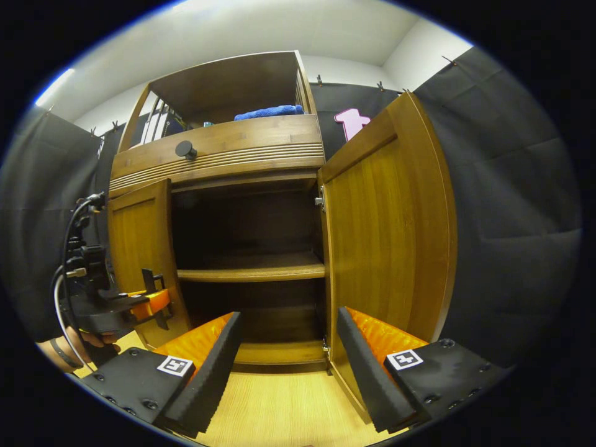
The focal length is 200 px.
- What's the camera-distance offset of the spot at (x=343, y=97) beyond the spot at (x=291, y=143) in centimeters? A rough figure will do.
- 47cm
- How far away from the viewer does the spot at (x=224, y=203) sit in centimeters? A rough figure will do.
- 72cm
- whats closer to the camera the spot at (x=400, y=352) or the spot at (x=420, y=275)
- the spot at (x=400, y=352)
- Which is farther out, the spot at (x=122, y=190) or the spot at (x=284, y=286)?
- the spot at (x=284, y=286)
